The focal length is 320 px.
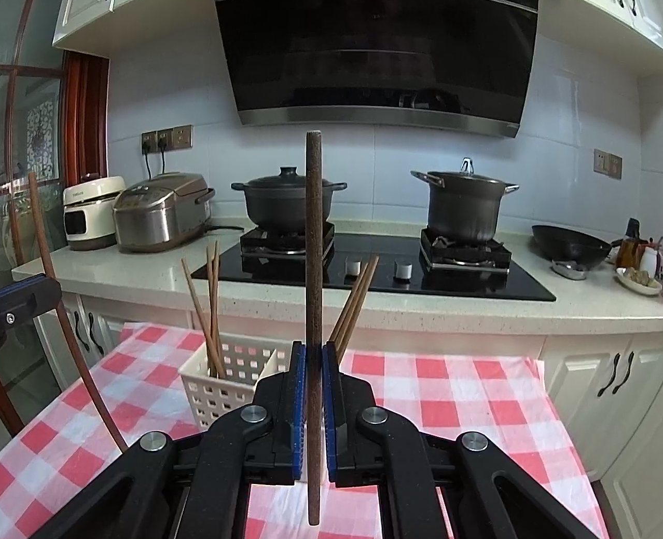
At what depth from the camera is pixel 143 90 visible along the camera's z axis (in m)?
1.02

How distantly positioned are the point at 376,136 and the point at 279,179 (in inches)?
17.02

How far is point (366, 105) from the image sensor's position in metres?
0.87

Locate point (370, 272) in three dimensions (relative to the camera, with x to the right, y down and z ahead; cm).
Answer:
(3.9, 0.3, 32.5)

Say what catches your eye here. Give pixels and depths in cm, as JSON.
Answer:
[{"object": "upright chopstick", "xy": [313, 242], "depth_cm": 11.5}, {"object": "basket", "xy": [223, 388], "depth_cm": 26.7}]

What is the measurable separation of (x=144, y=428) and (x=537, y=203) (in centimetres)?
129.0

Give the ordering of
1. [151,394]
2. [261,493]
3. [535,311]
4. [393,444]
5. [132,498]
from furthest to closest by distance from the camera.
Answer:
[535,311] → [151,394] → [261,493] → [393,444] → [132,498]

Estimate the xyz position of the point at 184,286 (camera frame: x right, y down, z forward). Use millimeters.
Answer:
(-302, 35, 610)

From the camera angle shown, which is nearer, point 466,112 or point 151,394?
point 151,394

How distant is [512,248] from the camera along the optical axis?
946 mm

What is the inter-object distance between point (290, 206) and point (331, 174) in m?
0.38

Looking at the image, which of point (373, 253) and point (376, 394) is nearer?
point (376, 394)

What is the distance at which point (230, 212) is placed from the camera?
3.785 ft

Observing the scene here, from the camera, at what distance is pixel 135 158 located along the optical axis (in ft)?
3.69

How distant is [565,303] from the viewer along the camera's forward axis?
1.808ft

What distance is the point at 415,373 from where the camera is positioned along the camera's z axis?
515 mm

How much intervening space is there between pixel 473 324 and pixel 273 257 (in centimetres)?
48.1

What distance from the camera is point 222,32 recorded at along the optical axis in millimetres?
701
